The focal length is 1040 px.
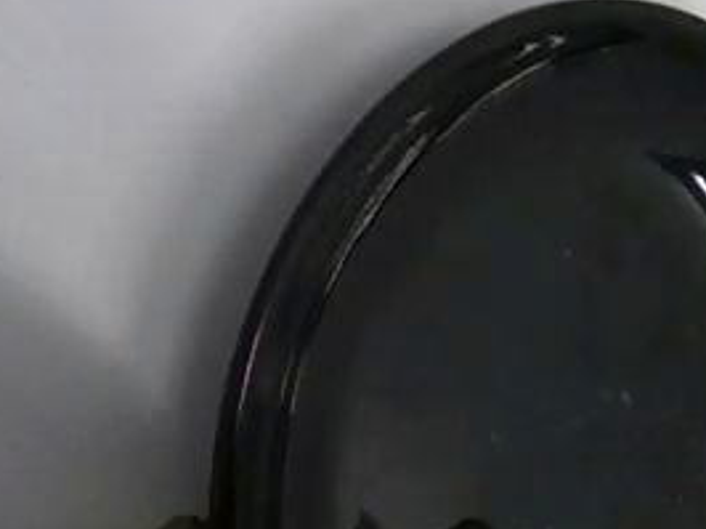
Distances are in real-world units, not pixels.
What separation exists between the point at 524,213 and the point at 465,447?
0.038 meters

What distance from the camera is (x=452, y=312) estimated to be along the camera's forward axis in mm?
162

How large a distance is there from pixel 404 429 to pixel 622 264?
0.169 ft

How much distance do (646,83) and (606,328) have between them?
0.134 ft

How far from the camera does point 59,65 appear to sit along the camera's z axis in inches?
5.26

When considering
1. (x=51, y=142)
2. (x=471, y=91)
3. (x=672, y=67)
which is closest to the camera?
(x=51, y=142)

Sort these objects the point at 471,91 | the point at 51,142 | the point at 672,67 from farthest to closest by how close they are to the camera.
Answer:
1. the point at 672,67
2. the point at 471,91
3. the point at 51,142

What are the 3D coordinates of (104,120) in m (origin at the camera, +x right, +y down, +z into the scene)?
(-0.032, -0.018, 0.137)

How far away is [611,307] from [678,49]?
4.3cm

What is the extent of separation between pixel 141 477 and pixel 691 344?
106 mm

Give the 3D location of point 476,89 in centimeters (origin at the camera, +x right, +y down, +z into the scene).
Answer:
(1.8, -2.5, 15.6)

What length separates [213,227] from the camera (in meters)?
0.145

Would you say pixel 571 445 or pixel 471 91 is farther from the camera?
pixel 571 445

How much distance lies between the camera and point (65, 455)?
0.135 m

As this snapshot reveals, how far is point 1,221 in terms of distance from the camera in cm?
13.0

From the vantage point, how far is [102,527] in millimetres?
138

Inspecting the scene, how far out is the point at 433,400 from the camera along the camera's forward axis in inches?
6.35

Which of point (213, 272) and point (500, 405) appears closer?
point (213, 272)

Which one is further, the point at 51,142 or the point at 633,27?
the point at 633,27

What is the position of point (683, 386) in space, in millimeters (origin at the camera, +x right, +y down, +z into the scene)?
(62, 23, 191)

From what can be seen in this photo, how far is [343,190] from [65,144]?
1.46 inches

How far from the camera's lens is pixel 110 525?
0.454 ft

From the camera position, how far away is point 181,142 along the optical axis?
143 mm
